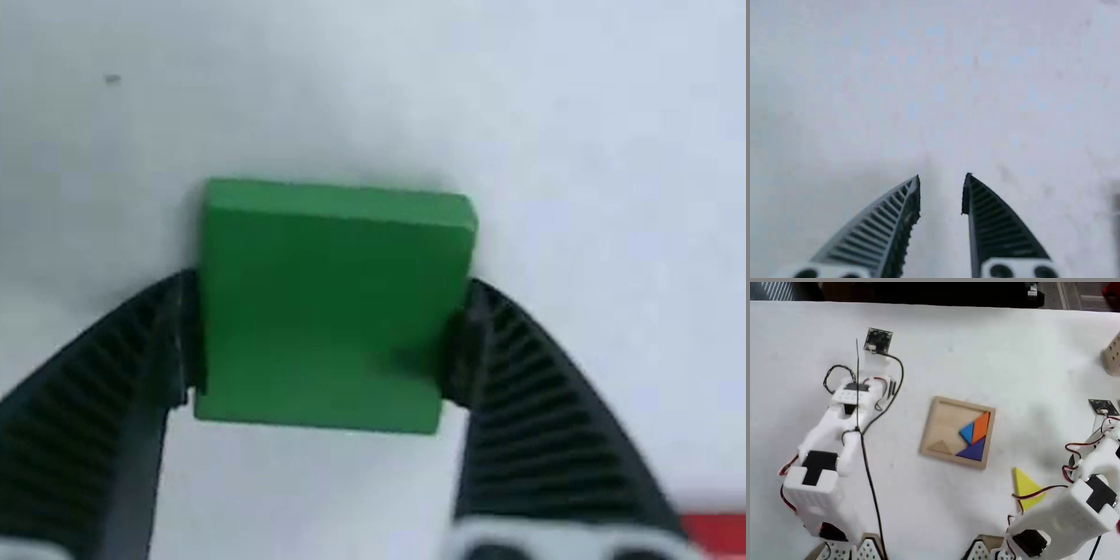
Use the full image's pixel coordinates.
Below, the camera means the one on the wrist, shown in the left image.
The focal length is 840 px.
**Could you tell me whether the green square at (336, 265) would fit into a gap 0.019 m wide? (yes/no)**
no

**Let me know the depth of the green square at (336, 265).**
It's roughly 0.109 m from the lens.

